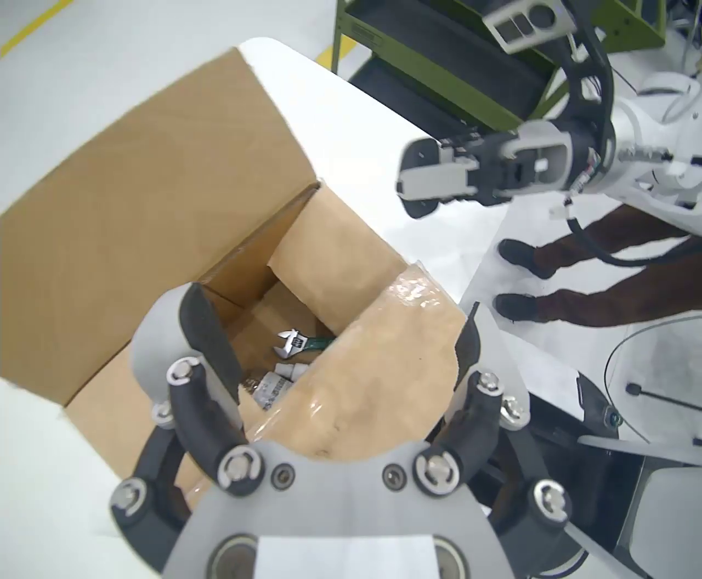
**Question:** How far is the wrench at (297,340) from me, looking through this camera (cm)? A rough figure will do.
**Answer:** Looks like 37 cm.

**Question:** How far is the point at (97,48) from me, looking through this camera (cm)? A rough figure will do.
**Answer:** Looks like 111 cm.

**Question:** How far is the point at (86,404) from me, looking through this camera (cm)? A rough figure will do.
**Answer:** Looks like 21 cm.

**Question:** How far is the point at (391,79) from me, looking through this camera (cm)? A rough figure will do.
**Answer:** Looks like 110 cm.

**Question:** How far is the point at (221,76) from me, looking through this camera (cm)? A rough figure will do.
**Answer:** Looks like 19 cm.

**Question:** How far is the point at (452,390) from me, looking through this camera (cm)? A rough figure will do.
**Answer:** Looks like 24 cm.

